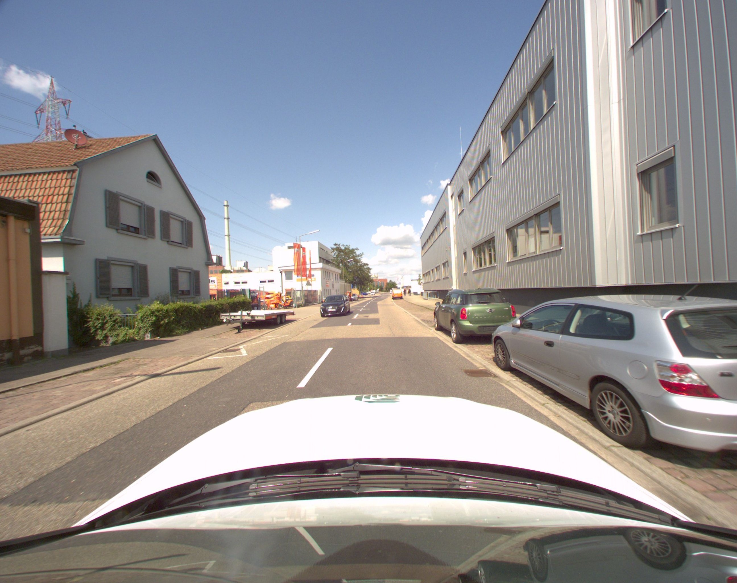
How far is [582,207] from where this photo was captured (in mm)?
8140

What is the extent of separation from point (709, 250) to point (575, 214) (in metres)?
3.29

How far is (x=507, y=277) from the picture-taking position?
545 inches

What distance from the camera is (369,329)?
36.6 ft

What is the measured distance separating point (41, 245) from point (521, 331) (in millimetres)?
11986

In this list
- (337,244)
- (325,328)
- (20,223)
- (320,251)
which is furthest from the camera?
(337,244)

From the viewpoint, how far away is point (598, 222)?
7810 millimetres

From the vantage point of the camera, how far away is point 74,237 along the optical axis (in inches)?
416

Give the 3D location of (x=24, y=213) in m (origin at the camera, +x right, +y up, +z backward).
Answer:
(-8.90, 1.93, -7.02)

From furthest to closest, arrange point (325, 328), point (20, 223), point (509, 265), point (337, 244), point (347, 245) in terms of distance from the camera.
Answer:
point (347, 245)
point (337, 244)
point (509, 265)
point (325, 328)
point (20, 223)

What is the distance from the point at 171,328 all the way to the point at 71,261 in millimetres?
4276

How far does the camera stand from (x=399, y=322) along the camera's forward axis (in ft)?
44.1

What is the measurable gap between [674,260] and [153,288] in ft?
67.0

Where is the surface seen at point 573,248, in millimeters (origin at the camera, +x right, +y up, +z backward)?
(6250, 1285, -8634)

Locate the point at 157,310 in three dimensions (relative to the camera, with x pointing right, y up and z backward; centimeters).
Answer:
(-870, -83, -1113)

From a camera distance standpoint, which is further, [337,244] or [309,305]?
[337,244]

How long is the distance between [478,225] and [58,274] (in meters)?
19.0

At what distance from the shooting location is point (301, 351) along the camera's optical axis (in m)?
7.21

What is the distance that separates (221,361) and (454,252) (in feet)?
73.7

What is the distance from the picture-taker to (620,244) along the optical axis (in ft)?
25.3

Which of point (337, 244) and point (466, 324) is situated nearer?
point (466, 324)

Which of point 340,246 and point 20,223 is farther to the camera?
point 340,246

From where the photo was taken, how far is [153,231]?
1475cm
